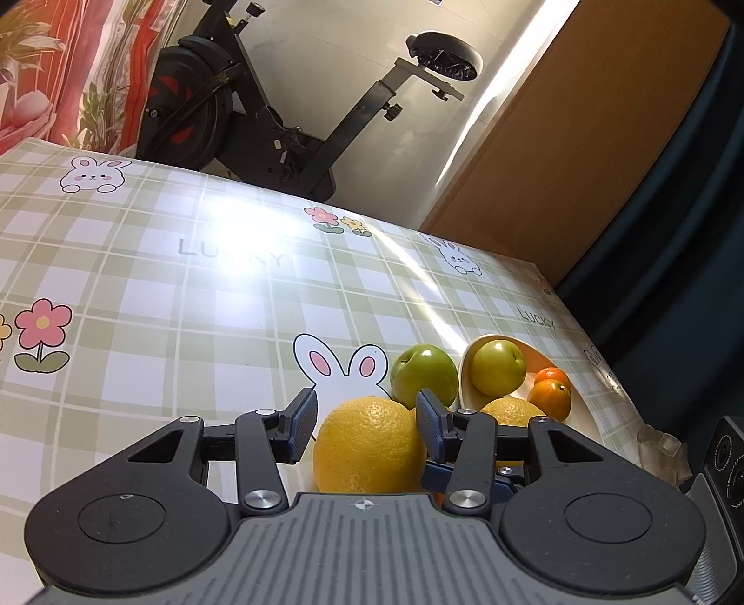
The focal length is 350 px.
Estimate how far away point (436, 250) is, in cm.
44.8
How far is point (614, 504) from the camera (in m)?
0.05
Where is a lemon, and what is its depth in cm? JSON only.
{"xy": [370, 448], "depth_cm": 13.7}
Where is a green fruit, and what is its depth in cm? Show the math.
Position in the image: (424, 366)
Edge pixels: (390, 378), (457, 373)
Apparent size = √((457 − 390)² + (378 − 373)²) = 67 px
True size ≈ 4.4 cm
Depth = focal length × true size / apparent size = 350 × 4.4 / 67 = 23.0 cm
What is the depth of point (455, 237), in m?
0.66
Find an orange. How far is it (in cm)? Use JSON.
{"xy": [551, 395], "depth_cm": 25.3}
